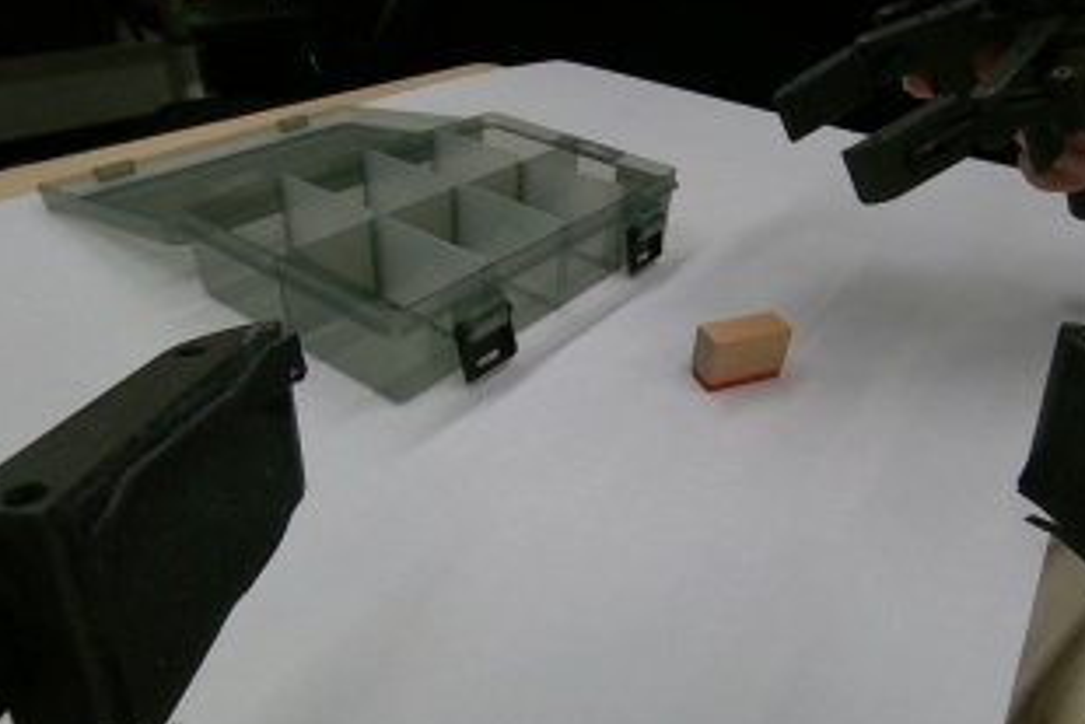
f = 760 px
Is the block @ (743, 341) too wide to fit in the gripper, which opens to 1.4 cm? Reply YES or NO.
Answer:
YES.
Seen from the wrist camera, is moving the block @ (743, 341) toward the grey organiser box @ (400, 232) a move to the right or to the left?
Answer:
Left.
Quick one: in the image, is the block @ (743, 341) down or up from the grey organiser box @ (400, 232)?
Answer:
Down.
